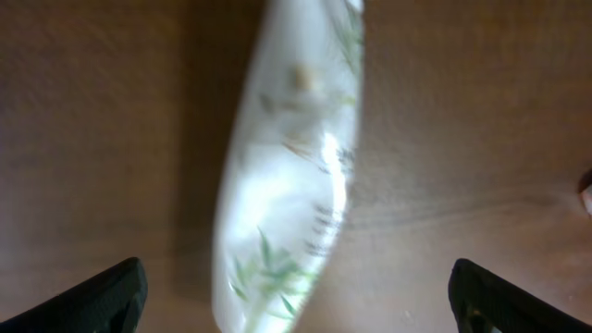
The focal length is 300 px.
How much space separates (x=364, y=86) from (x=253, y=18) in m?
0.07

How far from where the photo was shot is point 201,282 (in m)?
0.19

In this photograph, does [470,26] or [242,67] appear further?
[470,26]

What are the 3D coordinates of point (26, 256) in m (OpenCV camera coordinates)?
(-0.138, 0.047, 0.154)

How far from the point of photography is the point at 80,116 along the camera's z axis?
0.13 metres

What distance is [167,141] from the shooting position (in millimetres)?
149

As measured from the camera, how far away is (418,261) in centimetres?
24.4

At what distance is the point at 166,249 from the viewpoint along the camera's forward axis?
0.573 ft

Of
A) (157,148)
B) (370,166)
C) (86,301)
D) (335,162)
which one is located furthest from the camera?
(370,166)

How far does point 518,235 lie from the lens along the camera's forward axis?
26.8cm

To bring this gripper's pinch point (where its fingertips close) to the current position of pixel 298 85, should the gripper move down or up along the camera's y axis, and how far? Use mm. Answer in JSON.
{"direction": "up", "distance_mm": 65}

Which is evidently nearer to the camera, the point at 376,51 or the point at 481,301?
the point at 481,301

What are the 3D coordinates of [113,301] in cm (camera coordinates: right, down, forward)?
(-4.8, 3.6, 7.9)

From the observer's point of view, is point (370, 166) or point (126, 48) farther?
point (370, 166)

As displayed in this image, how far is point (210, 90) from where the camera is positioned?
5.69 inches

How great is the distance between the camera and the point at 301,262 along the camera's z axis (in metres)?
0.14

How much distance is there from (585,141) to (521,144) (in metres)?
0.07

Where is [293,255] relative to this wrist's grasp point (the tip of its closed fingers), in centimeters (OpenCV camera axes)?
(0.0, 0.8, 4.8)

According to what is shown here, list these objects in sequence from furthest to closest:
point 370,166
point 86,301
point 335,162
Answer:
1. point 370,166
2. point 335,162
3. point 86,301

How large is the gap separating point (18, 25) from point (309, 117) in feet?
0.39

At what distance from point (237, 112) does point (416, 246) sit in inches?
6.92

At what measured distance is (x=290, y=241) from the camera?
5.54 inches

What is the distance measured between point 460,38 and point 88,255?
0.790ft

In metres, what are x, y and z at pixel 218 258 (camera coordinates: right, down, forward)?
(-0.038, 0.047, 0.152)

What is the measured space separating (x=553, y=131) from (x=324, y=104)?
0.21 m

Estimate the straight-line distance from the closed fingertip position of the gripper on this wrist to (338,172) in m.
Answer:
0.05

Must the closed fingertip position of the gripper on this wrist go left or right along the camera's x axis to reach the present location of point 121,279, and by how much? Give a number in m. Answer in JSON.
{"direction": "left", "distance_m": 0.047}
